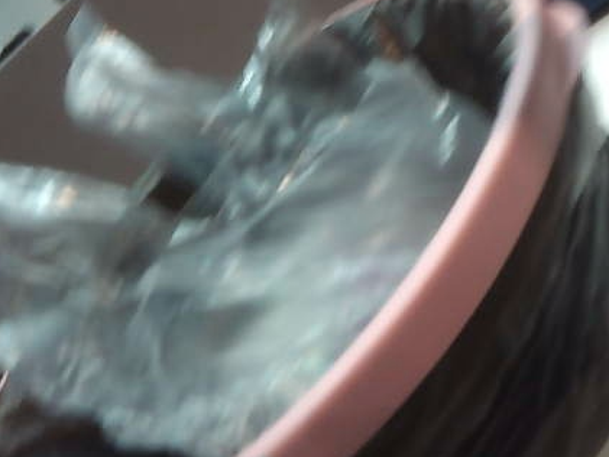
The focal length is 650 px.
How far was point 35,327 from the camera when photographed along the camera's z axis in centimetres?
15.8

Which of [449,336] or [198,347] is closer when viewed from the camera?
[449,336]

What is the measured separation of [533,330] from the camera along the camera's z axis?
0.14 meters

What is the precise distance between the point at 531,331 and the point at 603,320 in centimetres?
3.0

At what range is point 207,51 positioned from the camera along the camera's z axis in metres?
0.60

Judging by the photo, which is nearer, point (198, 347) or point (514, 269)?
point (514, 269)

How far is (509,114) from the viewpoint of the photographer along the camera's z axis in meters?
0.13

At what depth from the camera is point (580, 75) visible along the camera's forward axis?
150 mm

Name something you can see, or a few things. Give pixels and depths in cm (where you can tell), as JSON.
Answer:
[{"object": "ring", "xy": [472, 261]}, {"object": "bag", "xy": [530, 362], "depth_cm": 13.8}]

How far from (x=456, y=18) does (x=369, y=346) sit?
13.9cm

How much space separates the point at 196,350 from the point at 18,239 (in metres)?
0.05

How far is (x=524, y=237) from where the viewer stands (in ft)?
0.42

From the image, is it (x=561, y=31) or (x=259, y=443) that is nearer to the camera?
(x=259, y=443)

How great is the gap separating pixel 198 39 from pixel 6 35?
16.617 ft

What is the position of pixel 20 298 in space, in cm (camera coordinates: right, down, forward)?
(-6.2, 1.5, 15.2)

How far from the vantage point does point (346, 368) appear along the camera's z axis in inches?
4.74

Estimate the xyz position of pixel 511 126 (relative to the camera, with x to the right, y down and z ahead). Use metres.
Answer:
(0.042, -0.021, 0.130)

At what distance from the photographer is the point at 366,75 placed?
6.91 inches
